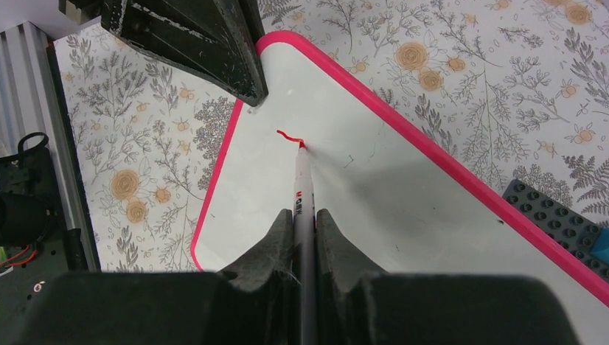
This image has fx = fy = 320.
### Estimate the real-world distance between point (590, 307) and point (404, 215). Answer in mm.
83

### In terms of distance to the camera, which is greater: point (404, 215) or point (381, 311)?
point (404, 215)

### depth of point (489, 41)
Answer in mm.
401

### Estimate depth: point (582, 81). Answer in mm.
377

